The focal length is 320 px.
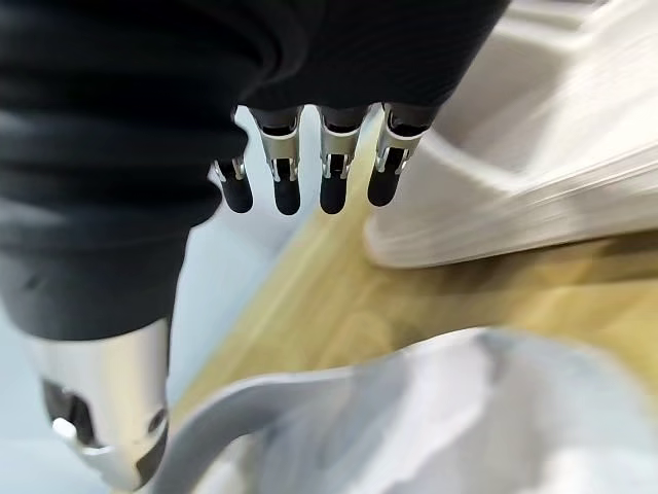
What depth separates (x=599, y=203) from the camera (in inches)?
6.49

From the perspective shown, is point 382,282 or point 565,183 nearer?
point 565,183

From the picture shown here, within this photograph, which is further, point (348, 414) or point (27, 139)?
point (348, 414)

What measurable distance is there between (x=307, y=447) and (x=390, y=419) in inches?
2.10

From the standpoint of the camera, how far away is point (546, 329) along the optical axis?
0.186m

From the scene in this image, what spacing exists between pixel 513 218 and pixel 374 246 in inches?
4.70

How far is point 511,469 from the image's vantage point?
134 mm

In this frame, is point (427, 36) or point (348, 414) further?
point (348, 414)

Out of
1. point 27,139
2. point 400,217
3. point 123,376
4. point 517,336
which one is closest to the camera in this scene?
point 27,139

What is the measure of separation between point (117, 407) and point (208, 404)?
148mm

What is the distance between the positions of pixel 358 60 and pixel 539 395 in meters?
0.154

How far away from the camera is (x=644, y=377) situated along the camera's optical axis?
146 mm

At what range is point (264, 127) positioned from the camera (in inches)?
5.16

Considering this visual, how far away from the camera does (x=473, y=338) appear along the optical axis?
0.571ft

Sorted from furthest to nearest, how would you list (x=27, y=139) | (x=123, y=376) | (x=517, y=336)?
1. (x=517, y=336)
2. (x=123, y=376)
3. (x=27, y=139)

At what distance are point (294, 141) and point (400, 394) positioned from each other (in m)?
0.140

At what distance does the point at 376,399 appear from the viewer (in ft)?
0.592

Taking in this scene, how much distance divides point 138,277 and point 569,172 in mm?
202

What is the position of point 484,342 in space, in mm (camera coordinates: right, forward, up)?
(90, 171, -42)

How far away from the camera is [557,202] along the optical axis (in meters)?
0.176

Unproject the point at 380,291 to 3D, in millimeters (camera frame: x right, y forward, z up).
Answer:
(61, 291, -26)

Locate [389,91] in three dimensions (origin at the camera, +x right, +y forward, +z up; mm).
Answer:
(18, 76, 40)

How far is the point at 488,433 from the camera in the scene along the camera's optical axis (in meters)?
0.147
